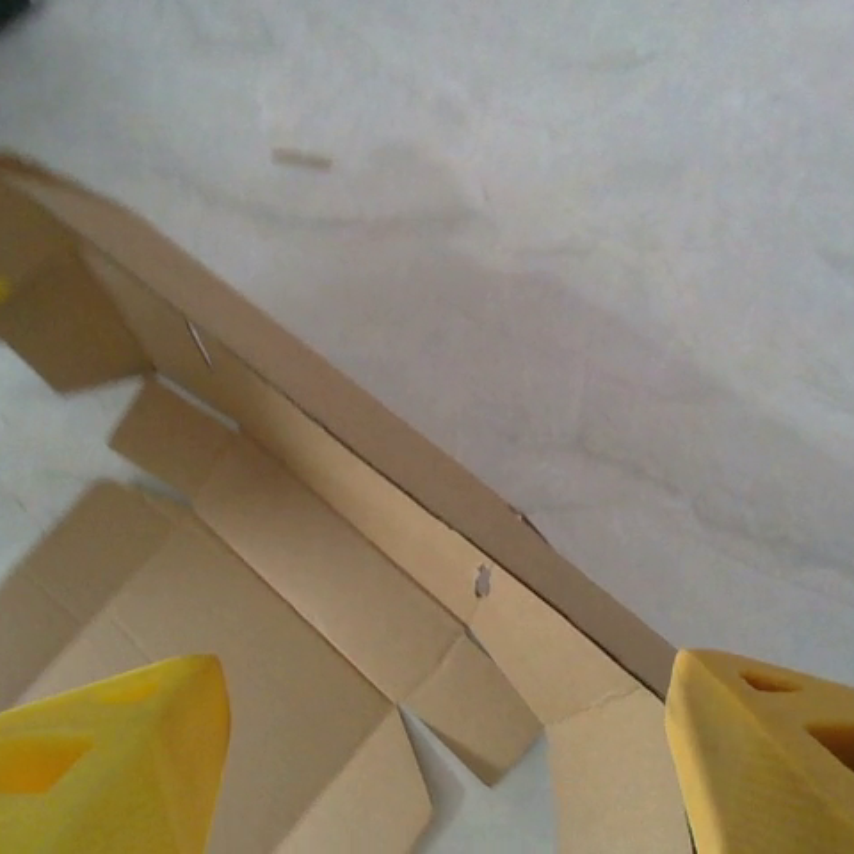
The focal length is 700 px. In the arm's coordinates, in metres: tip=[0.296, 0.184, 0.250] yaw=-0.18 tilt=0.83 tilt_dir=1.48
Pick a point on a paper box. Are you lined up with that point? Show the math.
Paper box: pixel (319, 534)
Going straight down, the gripper lands at: (495, 694)
Gap right in the image: about -0.084 m
Gap up in the image: about 0.075 m
Image right, in the arm's axes = (cos(yaw), sin(yaw)) = (cos(-0.18), sin(-0.18)) = (0.984, -0.179)
Image up, in the arm's axes = (-sin(yaw), cos(yaw)) = (0.179, 0.984)
Move = gap right * image right + gap up * image up = -0.084 * (0.984, -0.179) + 0.075 * (0.179, 0.984) = (-0.069, 0.089) m
New position = tip + move = (0.296, 0.184) + (-0.069, 0.089) = (0.227, 0.273) m
Distance to move = sqrt((-0.069)^2 + 0.089^2) = 0.113 m
Lined up (within 0.02 m)? 0.113 >= 0.02, so no
